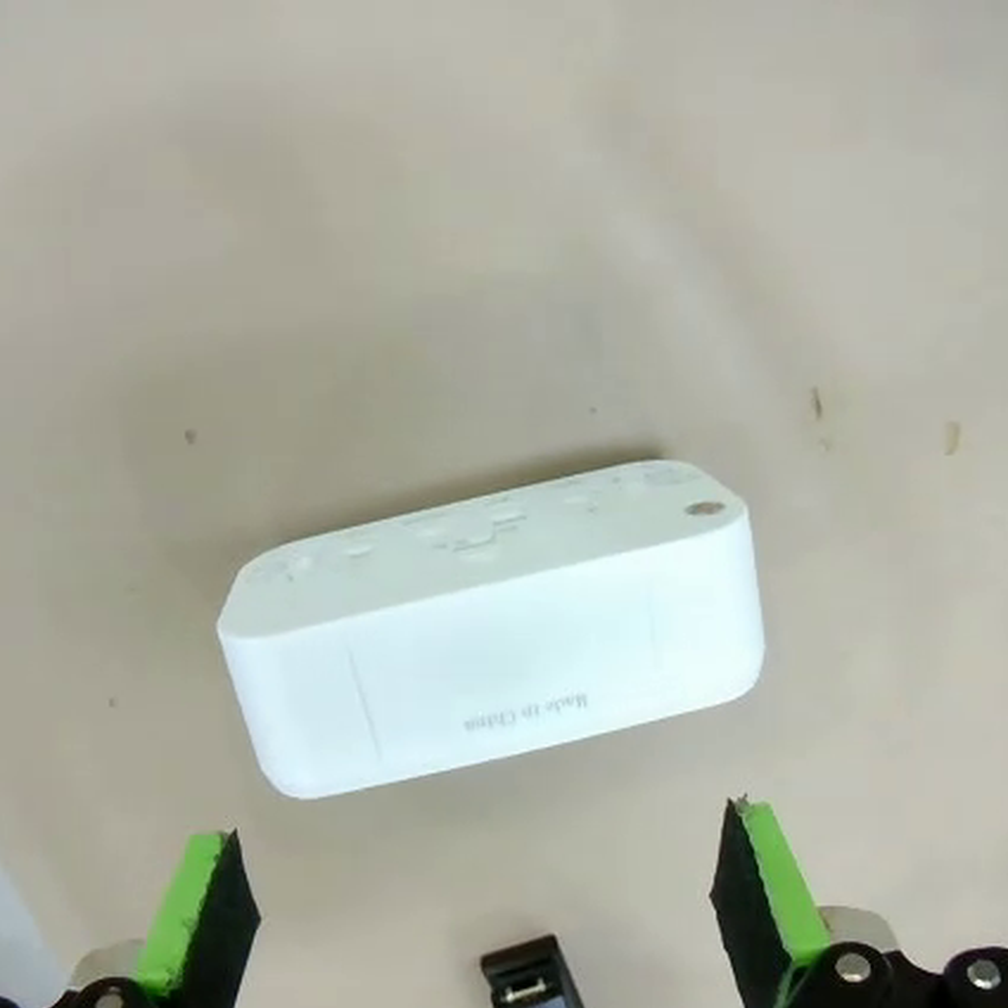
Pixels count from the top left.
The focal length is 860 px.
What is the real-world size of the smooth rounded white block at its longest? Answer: It comes to about 12.9 centimeters.
